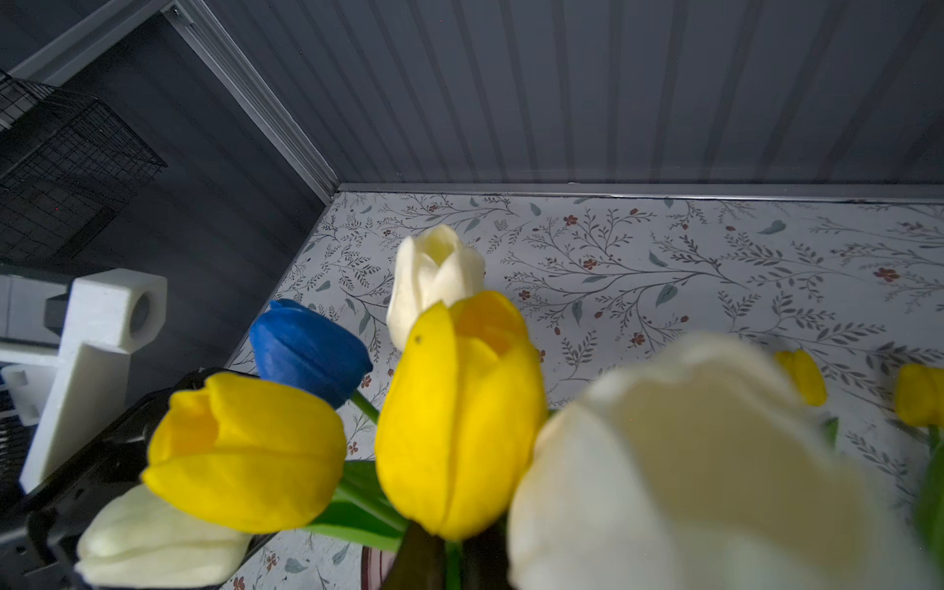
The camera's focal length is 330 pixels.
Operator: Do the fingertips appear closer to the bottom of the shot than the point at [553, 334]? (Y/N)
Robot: Y.
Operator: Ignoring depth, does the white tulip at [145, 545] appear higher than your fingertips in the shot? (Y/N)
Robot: N.
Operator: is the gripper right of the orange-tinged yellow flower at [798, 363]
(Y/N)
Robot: N.
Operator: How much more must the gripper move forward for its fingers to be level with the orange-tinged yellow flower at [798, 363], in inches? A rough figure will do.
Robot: Looks like 6 in.
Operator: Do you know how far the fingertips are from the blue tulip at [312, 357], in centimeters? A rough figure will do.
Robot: I estimate 6 cm.
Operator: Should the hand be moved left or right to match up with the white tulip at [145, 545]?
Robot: It's left for the white tulip at [145, 545].
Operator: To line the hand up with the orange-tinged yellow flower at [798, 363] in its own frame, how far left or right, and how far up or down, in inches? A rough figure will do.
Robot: Shift 11 in right and 3 in down.
